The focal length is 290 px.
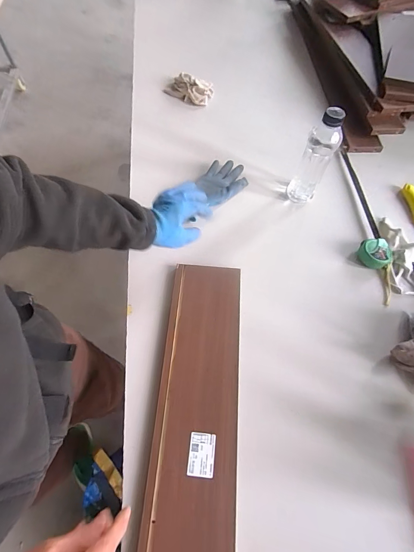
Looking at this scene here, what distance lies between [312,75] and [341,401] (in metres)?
1.109

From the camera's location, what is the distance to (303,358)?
0.570 m

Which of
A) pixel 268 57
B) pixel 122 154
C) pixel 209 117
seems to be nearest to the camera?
pixel 209 117

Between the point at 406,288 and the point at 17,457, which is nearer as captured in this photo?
the point at 17,457

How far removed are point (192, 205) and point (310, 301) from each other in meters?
0.323

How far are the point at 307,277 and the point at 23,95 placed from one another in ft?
8.584

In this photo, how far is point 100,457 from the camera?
76.4 centimetres

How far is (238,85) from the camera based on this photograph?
1.056 metres

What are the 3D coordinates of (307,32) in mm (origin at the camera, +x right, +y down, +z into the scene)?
(395, -950, 1142)

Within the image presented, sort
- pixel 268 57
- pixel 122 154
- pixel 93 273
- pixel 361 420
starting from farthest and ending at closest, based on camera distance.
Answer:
pixel 122 154
pixel 93 273
pixel 268 57
pixel 361 420

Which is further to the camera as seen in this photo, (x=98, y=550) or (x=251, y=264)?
(x=251, y=264)

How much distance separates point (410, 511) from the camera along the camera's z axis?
464mm

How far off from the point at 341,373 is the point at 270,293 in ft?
0.675

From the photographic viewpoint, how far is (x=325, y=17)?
1105 millimetres

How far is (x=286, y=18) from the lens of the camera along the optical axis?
124.1 cm

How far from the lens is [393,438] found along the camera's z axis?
0.513 m

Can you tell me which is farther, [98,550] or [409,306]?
[409,306]

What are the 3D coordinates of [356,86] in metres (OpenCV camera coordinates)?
(0.478, -0.605, 0.934)

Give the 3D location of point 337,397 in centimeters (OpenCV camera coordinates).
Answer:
(24.0, 22.4, 53.8)

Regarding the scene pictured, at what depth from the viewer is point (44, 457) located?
286mm

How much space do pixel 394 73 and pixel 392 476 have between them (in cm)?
101.2

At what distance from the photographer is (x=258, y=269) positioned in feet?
2.158

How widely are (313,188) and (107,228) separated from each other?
0.536 meters
